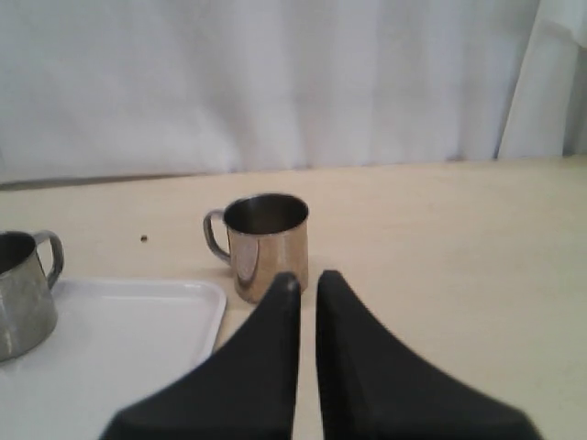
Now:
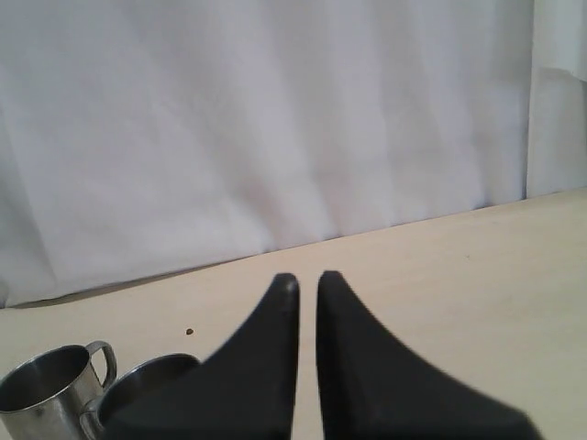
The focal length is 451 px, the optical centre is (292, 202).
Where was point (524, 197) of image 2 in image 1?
[495, 156]
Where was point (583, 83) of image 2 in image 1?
[580, 49]
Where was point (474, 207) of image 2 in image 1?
[446, 159]
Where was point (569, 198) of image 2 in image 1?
[537, 163]
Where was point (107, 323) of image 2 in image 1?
[57, 218]
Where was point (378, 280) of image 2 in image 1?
[341, 214]
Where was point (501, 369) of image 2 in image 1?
[446, 312]
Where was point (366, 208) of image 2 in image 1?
[341, 143]
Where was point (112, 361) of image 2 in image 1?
[59, 255]
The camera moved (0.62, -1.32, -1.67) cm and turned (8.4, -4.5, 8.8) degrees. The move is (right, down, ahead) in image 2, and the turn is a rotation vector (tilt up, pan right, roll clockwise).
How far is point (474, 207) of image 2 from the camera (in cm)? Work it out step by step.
Same point in image 1: (446, 159)
Lens distortion: small
Without the rotation = (446, 159) rotated by (-8.4, 4.5, -8.8) degrees = (482, 198)
Shift in y = 198 - 207 = -9 px, too small to triangulate
Estimated depth ≈ 71.9 cm
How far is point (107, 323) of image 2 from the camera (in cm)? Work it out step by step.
Same point in image 1: (57, 218)
Lens distortion: small
Without the rotation = (57, 218) rotated by (-8.4, 4.5, -8.8) degrees = (106, 316)
Shift in y = 316 - 323 = -7 px, too small to triangulate
Estimated depth ≈ 63.1 cm
